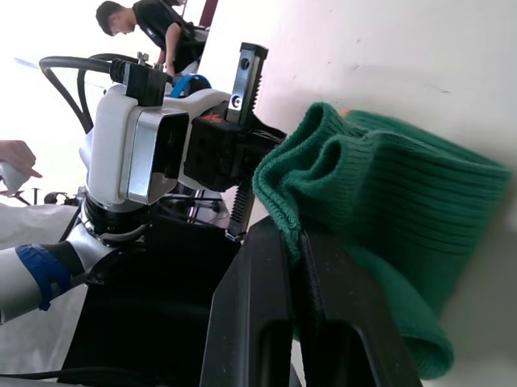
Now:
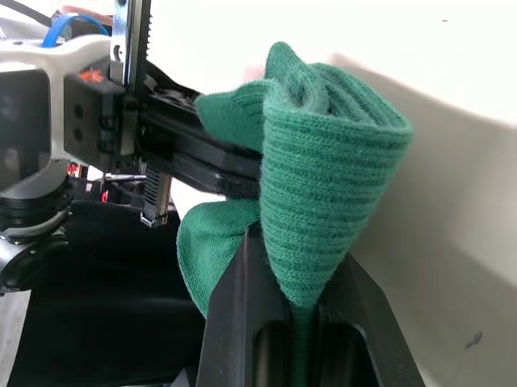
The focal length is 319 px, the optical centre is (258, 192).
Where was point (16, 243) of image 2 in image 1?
[107, 246]
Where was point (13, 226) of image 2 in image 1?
[107, 231]
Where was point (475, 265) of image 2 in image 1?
out of view
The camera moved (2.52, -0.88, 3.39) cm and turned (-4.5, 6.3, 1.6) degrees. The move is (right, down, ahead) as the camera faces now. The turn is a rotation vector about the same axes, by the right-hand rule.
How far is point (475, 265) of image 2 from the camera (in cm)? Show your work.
Match in image 1: out of view, so can't triangulate
Depth ~ 8.4 cm
